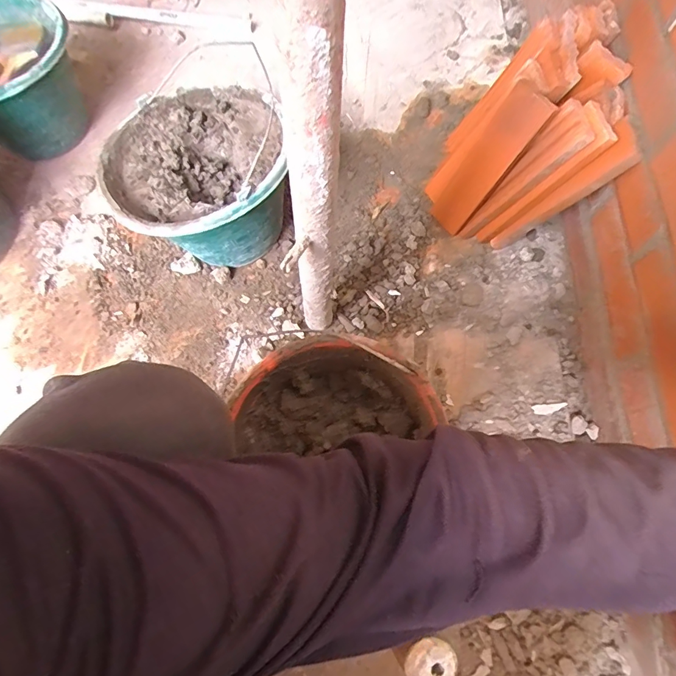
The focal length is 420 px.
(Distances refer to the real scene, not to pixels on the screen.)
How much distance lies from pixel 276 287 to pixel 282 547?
0.562 m

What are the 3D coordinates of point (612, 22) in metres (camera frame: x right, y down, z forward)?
(0.372, -0.429, 0.567)

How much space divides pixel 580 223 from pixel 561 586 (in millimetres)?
618

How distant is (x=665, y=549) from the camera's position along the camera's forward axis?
18.3 centimetres

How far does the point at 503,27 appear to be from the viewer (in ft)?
3.033

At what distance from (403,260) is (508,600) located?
1.821ft

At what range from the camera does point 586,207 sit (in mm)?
651

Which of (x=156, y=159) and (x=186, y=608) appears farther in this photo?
(x=156, y=159)

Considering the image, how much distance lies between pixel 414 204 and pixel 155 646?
717 mm

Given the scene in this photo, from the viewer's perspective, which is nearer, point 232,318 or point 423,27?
point 232,318

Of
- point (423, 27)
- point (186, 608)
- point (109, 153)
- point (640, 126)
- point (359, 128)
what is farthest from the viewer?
point (423, 27)

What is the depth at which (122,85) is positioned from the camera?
93.6 cm

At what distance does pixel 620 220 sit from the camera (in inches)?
21.86

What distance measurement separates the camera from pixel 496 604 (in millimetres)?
208

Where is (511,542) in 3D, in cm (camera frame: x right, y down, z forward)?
(8.2, 9.7, 19.8)

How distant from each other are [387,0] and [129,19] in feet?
2.011

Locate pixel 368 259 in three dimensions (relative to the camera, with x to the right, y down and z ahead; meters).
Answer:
(0.052, -0.132, 0.702)

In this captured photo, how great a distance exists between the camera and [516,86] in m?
0.532

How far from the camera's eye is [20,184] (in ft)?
2.744

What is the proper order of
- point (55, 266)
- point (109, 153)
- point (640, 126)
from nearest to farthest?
point (640, 126) → point (109, 153) → point (55, 266)

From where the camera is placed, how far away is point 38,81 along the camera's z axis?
709 millimetres

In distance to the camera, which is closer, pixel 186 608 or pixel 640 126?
pixel 186 608

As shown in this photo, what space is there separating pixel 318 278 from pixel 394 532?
0.349 meters
